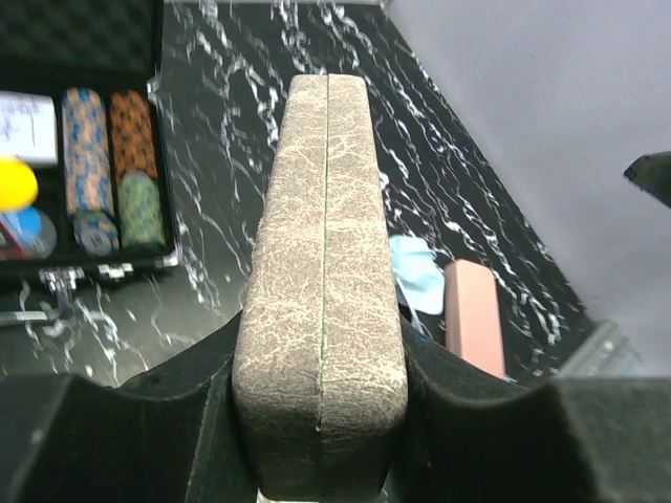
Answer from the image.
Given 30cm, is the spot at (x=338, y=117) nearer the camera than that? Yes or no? yes
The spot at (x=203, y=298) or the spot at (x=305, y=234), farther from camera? spot at (x=203, y=298)
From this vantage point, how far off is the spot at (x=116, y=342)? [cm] 37.7
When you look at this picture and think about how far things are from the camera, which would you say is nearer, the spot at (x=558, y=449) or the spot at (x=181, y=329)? spot at (x=558, y=449)
